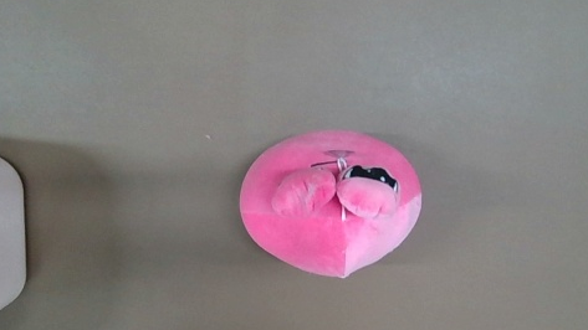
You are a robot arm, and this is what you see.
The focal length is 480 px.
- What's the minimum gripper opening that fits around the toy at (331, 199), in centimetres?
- Roughly 16.6 centimetres
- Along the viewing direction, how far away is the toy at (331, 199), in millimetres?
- Roughly 401 millimetres
